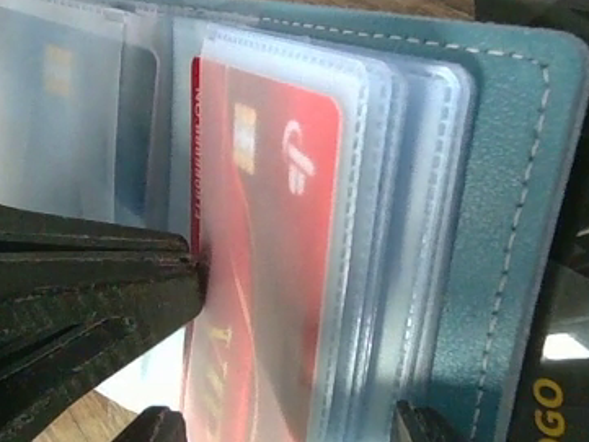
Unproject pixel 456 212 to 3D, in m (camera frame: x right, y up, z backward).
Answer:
(0.021, 0.001, -0.083)

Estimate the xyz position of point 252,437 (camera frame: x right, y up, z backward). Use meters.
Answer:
(-0.008, -0.039, -0.115)

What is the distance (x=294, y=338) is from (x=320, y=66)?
41mm

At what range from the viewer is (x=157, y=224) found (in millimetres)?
140

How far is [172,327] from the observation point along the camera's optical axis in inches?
5.08

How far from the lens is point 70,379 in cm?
12.4

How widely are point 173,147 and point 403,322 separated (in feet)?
0.215

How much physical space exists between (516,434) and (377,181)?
0.136 feet

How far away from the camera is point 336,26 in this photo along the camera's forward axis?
0.100 m

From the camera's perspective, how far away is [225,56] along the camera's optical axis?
0.108 meters

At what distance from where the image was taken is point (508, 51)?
0.078m

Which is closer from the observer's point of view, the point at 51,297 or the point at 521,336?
the point at 521,336

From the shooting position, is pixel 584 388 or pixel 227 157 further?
pixel 227 157

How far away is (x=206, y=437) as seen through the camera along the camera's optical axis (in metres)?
0.133

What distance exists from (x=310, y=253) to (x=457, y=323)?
23 mm

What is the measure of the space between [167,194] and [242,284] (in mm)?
34

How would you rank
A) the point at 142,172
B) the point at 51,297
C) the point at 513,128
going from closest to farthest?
the point at 513,128, the point at 51,297, the point at 142,172

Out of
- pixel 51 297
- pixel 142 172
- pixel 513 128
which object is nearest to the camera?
pixel 513 128

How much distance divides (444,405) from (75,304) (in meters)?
0.064

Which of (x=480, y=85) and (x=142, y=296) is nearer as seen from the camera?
(x=480, y=85)

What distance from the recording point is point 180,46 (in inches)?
4.80

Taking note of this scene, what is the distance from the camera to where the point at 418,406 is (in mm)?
92

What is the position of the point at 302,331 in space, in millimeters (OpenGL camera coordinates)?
(1, -17, -97)
